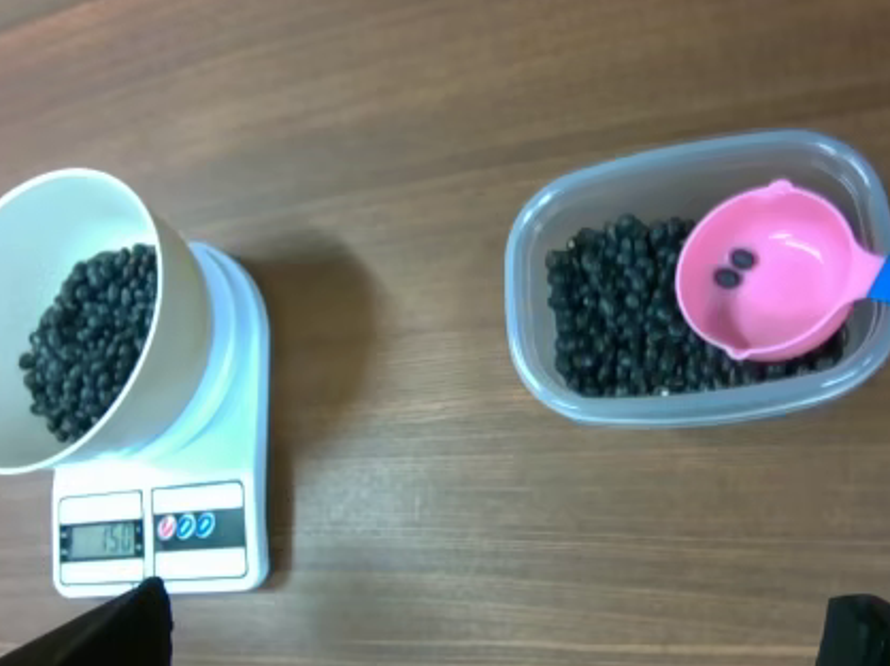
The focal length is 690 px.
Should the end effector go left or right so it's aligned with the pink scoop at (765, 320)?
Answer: Right, judging by the image.
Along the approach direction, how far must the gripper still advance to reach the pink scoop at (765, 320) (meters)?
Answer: 0.224 m more.
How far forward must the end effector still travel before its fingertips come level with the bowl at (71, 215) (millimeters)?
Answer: That'd be 332 mm.
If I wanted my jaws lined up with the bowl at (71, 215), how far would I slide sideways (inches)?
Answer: Just about 10.2 in left.
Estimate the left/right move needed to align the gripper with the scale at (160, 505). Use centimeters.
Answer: 20.8 cm left, roughly.
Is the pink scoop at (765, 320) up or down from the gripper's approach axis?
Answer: The gripper should go down.
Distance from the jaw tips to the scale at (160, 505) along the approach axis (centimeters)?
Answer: Around 26.6 cm to go.
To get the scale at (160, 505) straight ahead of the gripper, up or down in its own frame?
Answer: Go down.
